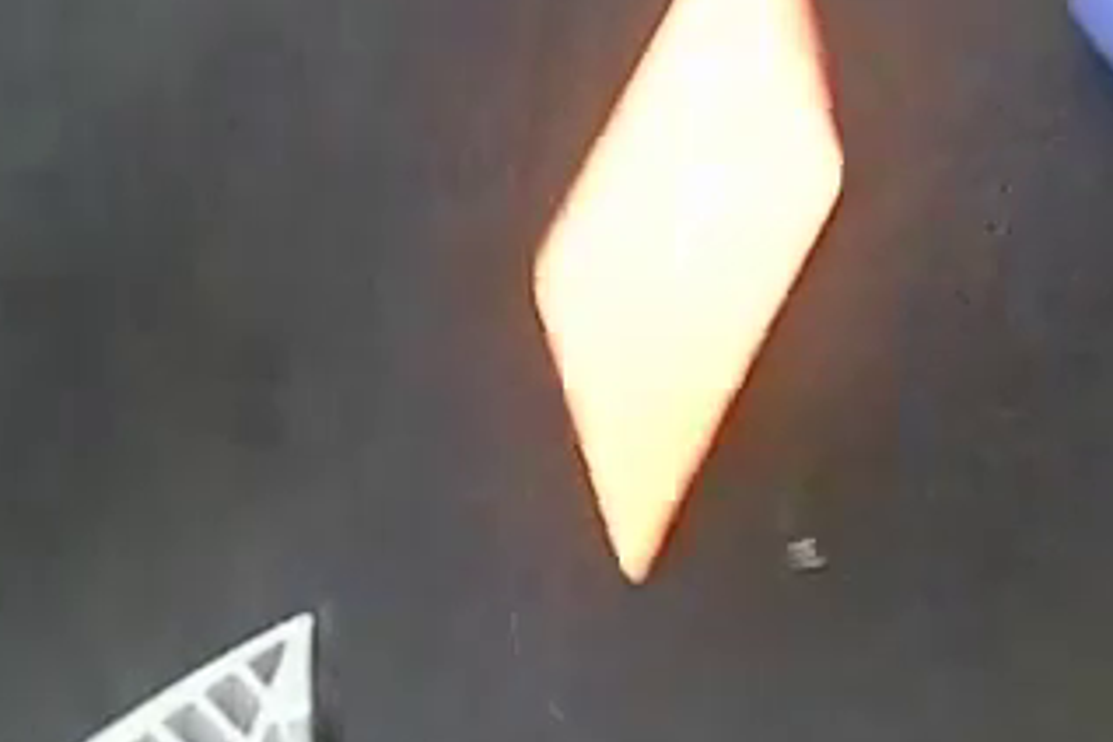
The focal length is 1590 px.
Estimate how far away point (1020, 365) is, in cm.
18.1
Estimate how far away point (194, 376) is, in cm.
18.3
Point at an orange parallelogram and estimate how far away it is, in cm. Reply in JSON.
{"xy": [694, 257], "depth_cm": 17.8}
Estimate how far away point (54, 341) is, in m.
0.182
